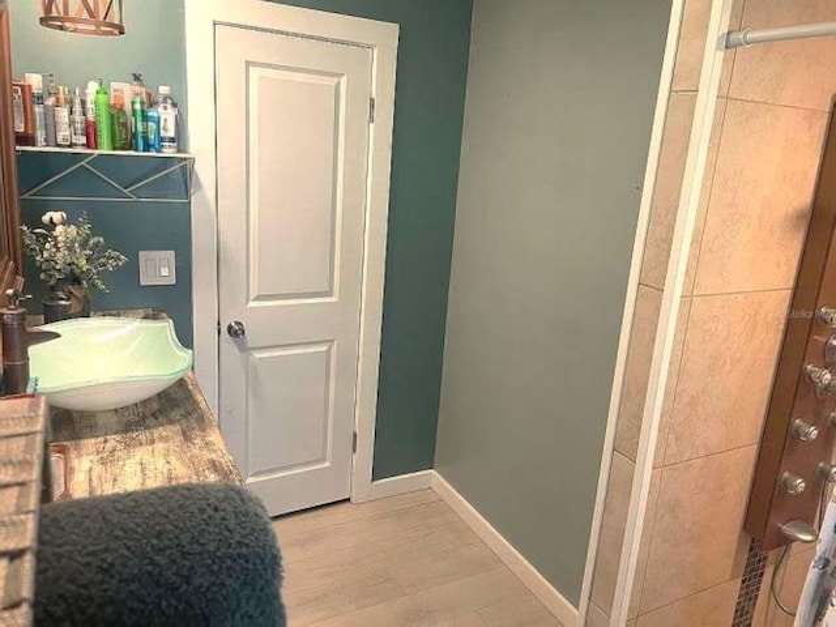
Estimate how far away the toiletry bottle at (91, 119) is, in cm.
195.3
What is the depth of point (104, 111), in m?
1.960
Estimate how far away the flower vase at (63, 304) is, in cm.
193.5
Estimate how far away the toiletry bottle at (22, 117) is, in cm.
184.7
